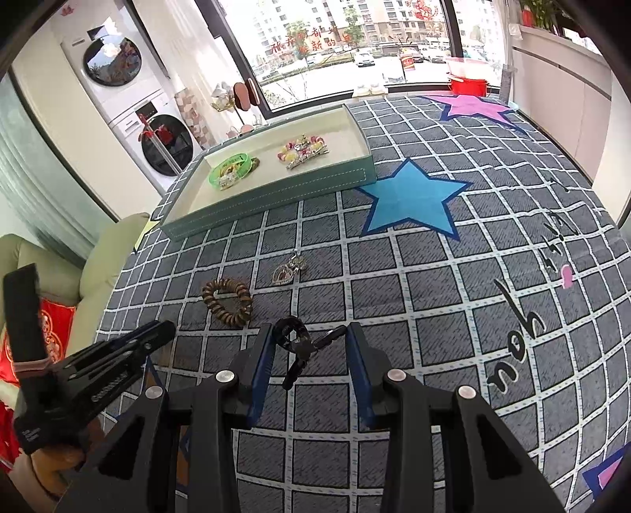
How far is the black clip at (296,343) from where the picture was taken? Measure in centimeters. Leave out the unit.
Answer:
11.2
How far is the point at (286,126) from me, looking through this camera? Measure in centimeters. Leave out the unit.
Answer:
36.8
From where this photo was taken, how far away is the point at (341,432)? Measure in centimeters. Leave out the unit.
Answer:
12.5
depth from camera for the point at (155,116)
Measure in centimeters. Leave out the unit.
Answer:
116.8
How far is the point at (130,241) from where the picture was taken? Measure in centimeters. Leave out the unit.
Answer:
56.8
